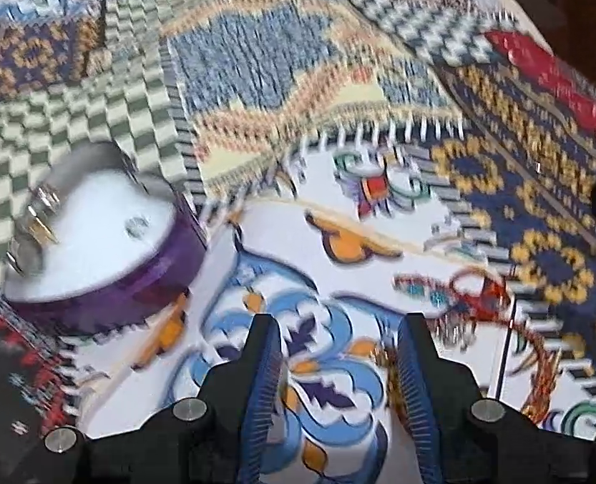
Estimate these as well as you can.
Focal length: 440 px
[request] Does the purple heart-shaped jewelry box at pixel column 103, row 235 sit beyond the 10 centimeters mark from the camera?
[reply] yes
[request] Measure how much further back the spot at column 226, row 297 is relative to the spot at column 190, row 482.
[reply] 10.5 centimeters
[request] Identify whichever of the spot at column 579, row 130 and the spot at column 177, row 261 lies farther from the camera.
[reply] the spot at column 579, row 130
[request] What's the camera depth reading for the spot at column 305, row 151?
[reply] 21.3 centimeters
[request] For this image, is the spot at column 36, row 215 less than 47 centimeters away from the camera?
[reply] yes
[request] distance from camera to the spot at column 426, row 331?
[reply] 11.1 centimeters
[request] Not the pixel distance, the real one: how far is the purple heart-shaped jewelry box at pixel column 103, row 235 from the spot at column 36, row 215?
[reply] 4.5 centimeters
